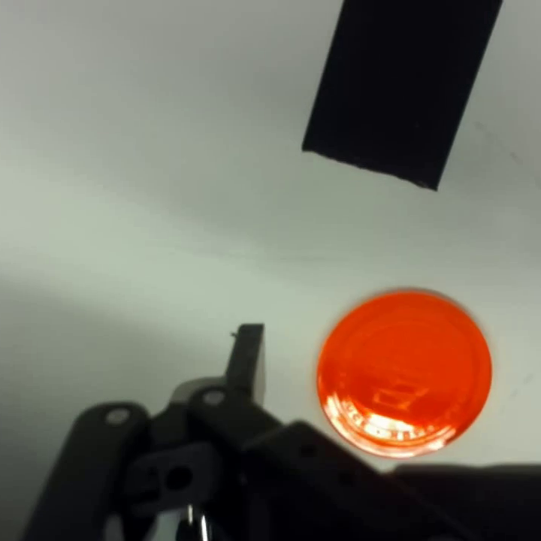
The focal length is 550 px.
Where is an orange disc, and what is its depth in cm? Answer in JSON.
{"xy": [406, 359], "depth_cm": 20.8}
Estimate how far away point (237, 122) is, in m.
0.183
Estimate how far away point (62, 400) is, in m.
0.205
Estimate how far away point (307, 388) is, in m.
0.210
